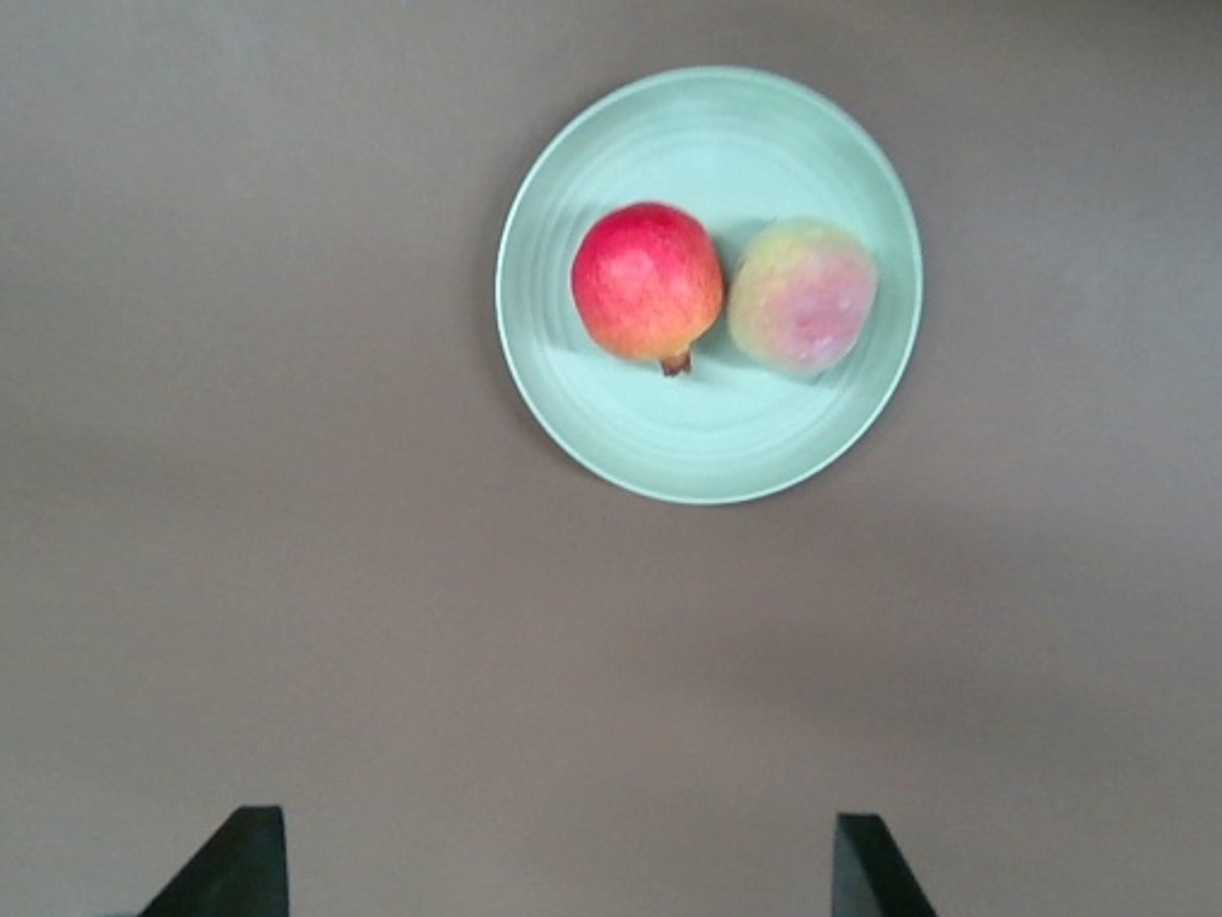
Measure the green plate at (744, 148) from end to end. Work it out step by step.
Physical span: about 22.7 cm
Endpoints: (708, 68), (708, 504)
Span in the image = 504 - 68 = 436 px
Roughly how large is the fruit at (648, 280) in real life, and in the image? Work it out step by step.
Physical span: about 7.5 cm
Endpoints: (613, 351), (683, 211)
Span in the image = sqrt((683 - 613)^2 + (351 - 211)^2) = 157 px
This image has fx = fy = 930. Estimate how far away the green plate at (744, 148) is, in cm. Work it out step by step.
Distance = focal length * physical span / span in the image = 930 * 22.7 / 436 = 48.4 cm
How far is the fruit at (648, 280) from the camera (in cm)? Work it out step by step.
Distance = focal length * physical span / span in the image = 930 * 7.5 / 157 = 44.4 cm
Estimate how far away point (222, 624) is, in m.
0.557
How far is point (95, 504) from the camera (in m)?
0.539
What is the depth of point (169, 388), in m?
0.524
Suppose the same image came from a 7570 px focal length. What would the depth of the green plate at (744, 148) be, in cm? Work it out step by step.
Distance = focal length * physical span / span in the image = 7570 * 22.7 / 436 = 394.1 cm
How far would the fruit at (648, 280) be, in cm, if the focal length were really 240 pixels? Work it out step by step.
Distance = focal length * physical span / span in the image = 240 * 7.5 / 157 = 11.5 cm
